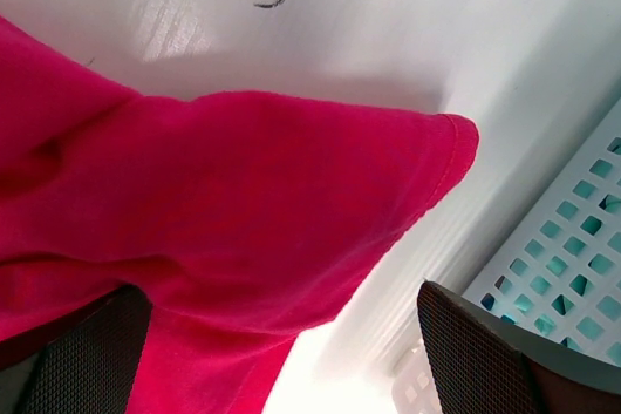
Would the gripper have to move left or right to meet the cloth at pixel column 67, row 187?
[A] left
[B] right

[A]

Can you tell how far the cloth is from the camera?
[A] 4.4 in
[B] 19.6 in
[C] 9.3 in
[D] 2.1 in

[A]

